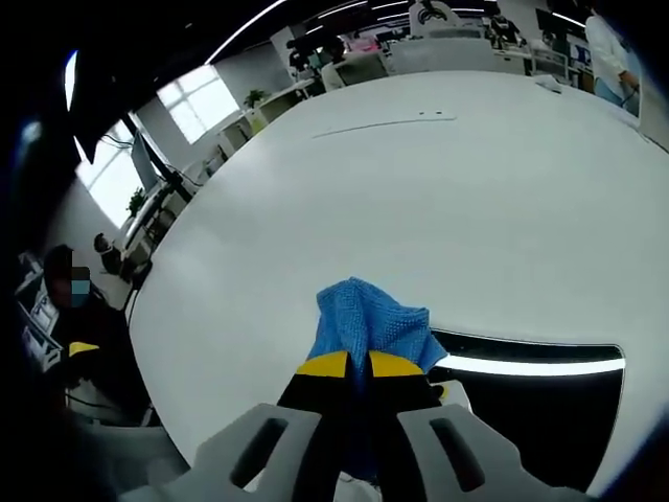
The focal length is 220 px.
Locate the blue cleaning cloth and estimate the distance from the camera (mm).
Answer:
(367, 322), 118 mm

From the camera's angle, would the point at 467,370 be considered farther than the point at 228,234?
No

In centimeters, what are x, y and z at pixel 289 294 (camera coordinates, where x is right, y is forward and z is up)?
(-5.2, 19.4, -3.6)

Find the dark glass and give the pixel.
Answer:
(545,407)

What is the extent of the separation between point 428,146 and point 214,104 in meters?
5.359

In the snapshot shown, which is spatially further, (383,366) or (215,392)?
(215,392)

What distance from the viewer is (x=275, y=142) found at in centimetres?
54.1

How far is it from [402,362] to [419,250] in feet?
0.338

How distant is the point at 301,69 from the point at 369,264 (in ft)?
14.754

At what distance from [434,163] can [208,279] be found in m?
0.331

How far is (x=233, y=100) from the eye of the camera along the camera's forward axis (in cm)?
360.4

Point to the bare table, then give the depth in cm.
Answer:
(418, 199), 20.6 cm

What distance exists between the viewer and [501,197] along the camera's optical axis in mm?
169

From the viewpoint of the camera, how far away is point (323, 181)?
0.956 feet

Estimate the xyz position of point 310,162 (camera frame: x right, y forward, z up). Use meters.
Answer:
(-0.060, 0.348, 0.158)

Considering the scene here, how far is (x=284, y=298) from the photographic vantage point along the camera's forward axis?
193mm

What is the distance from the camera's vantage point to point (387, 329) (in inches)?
4.39

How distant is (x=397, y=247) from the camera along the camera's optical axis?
181 mm

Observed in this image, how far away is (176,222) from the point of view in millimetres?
546

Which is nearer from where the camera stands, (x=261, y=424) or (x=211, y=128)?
(x=261, y=424)
